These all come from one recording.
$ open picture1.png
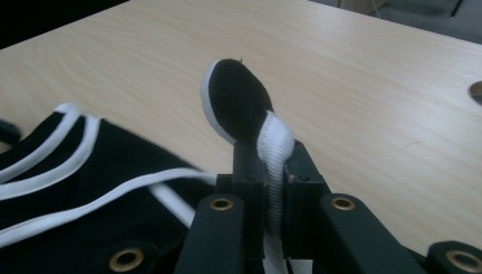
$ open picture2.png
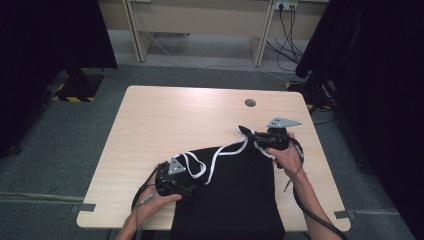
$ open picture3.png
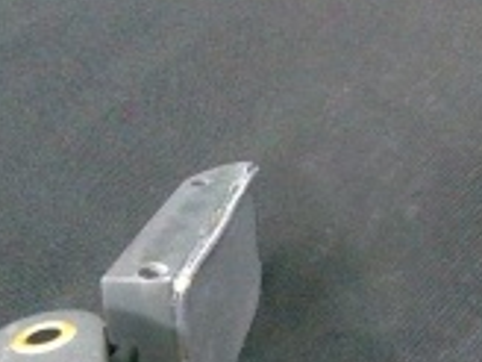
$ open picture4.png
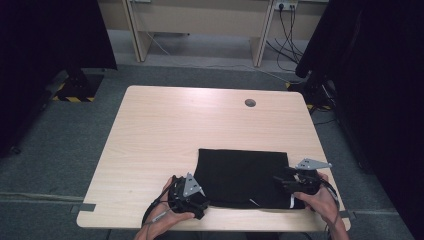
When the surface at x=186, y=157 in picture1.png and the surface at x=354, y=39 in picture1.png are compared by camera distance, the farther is the surface at x=354, y=39 in picture1.png.
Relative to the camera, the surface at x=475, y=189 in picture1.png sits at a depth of 0.192 m.
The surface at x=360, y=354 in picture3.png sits 0.109 m from the camera.
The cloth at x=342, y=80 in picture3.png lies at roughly 0.163 m from the camera.
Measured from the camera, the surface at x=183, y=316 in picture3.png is 0.074 m away.
